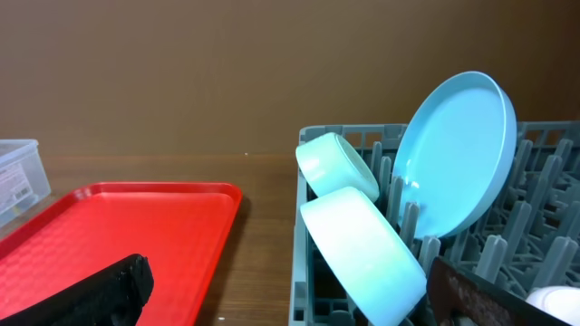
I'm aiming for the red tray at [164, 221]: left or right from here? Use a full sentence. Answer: To line up with the red tray at [164, 221], the gripper must shift left.
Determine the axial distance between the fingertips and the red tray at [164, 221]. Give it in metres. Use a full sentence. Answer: In the pointing direction, the distance still to close between the jaws and the red tray at [164, 221] is 0.280 metres.
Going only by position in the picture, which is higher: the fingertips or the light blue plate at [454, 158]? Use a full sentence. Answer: The light blue plate at [454, 158] is higher in the picture.
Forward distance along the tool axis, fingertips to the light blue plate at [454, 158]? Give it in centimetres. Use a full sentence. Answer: Moving straight along its axis, the tool tip reaches the level of the light blue plate at [454, 158] after 23.1 centimetres.
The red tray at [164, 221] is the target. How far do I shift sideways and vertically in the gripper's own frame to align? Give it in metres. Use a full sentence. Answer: The alignment correction needed for the red tray at [164, 221] in the end effector's frame is 0.181 metres left and 0.185 metres down.
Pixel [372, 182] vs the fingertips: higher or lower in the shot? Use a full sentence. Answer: In the shot, pixel [372, 182] appears higher than the fingertips.
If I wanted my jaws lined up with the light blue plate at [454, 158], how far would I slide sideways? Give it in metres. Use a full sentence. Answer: The lateral move that lines the hand up with the light blue plate at [454, 158] is 0.187 metres right.
